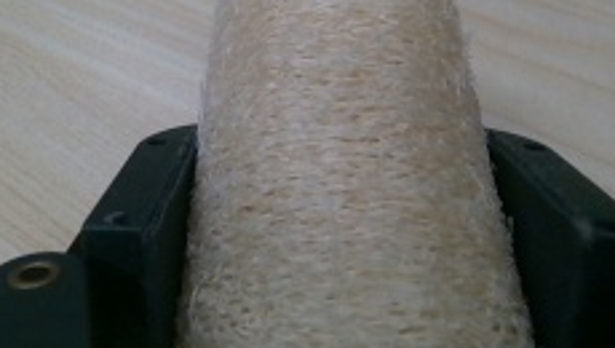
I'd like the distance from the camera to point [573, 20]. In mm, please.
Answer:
154 mm
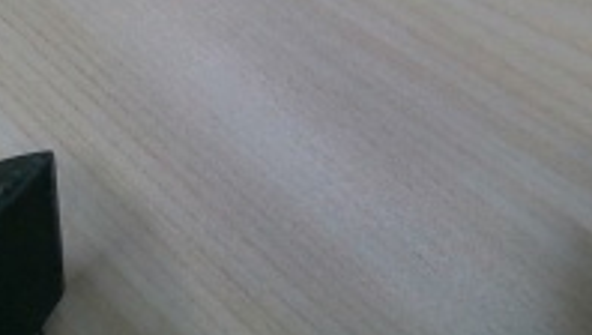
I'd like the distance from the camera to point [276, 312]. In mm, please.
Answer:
99 mm
